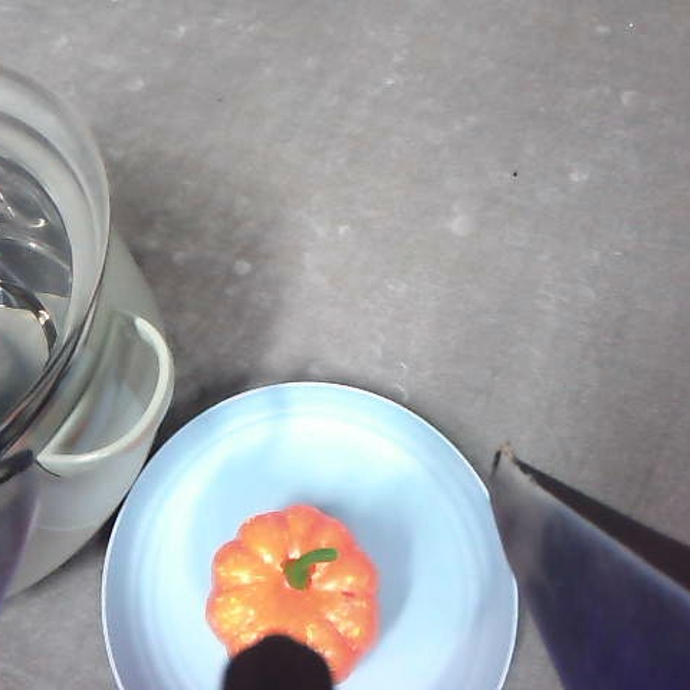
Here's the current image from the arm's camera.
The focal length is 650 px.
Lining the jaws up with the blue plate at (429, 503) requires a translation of 3 in right and 5 in down.
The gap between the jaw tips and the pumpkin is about 7 in.
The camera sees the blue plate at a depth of 14 in.
